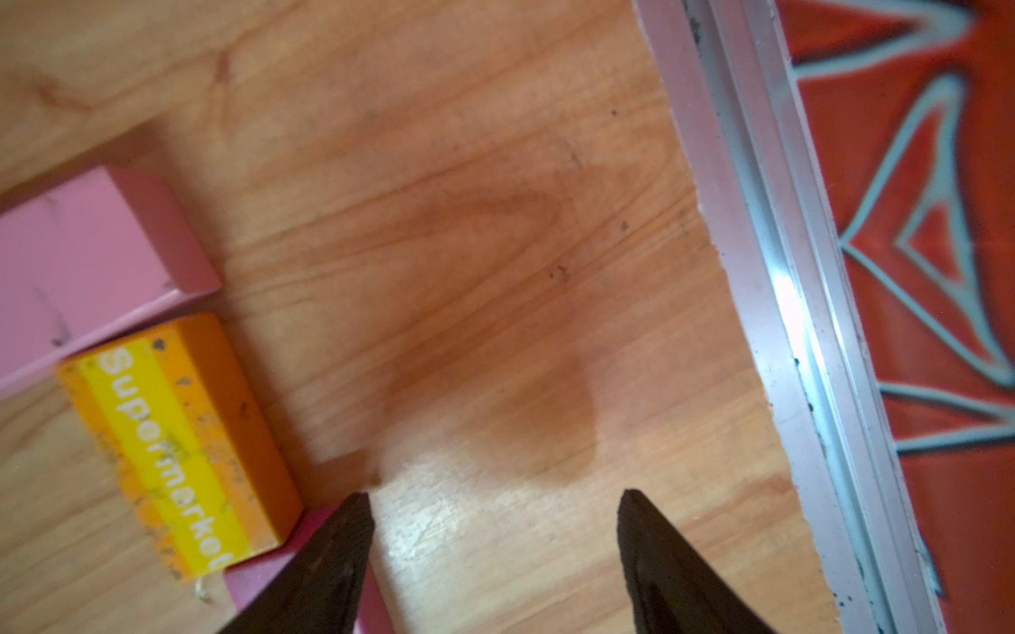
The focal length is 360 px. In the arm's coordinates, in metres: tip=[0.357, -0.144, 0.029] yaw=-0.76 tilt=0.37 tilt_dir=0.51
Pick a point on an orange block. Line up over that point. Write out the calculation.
Orange block: at (160, 390)
Spot straight below the gripper: (494, 477)
Gap right in the picture ≈ -0.080 m
Gap up in the picture ≈ 0.034 m
Picture right, in the arm's axes = (cos(yaw), sin(yaw)) = (cos(-0.76), sin(-0.76)) = (0.725, -0.689)
Picture up, in the arm's axes = (-sin(yaw), cos(yaw)) = (0.689, 0.725)
Move = gap right · picture right + gap up · picture up = -0.080 · (0.725, -0.689) + 0.034 · (0.689, 0.725) = (-0.035, 0.080) m
Target = tip + move = (0.357, -0.144) + (-0.035, 0.080) = (0.322, -0.064) m
Distance to move = √((-0.035)² + 0.080²) = 0.087 m
Lined up already (within 0.02 m)? 0.087 ≥ 0.02, so no
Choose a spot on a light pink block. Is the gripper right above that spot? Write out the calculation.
Light pink block: at (103, 260)
Spot straight below the gripper: (494, 477)
Gap right in the picture ≈ -0.090 m
Gap up in the picture ≈ 0.062 m
Picture right, in the arm's axes = (cos(yaw), sin(yaw)) = (cos(-0.76), sin(-0.76)) = (0.725, -0.689)
Picture up, in the arm's axes = (-sin(yaw), cos(yaw)) = (0.689, 0.725)
Move = gap right · picture right + gap up · picture up = -0.090 · (0.725, -0.689) + 0.062 · (0.689, 0.725) = (-0.023, 0.107) m
Target = tip + move = (0.357, -0.144) + (-0.023, 0.107) = (0.334, -0.037) m
Distance to move = √((-0.023)² + 0.107²) = 0.109 m
Lined up (within 0.02 m)? 0.109 ≥ 0.02, so no
